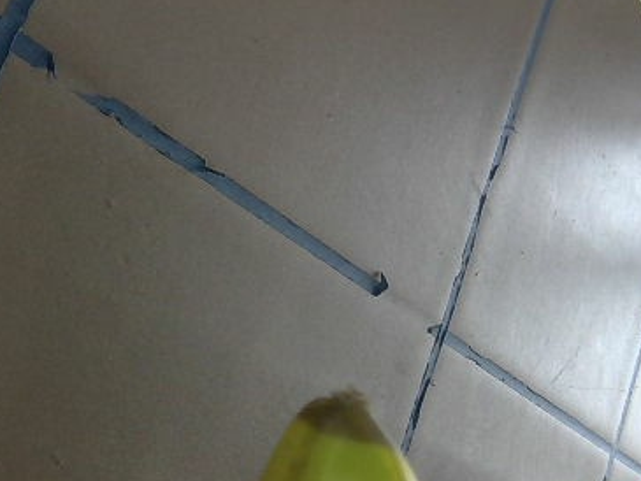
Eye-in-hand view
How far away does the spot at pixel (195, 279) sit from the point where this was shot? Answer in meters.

It's 0.434 m away.

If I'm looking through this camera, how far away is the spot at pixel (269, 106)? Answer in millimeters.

It's roughly 466 mm from the lens.

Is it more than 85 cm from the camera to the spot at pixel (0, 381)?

no

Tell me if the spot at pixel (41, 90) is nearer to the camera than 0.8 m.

yes

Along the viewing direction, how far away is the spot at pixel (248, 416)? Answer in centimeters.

47.3 cm.

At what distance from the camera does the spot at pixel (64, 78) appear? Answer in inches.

Somewhere near 14.3 in.

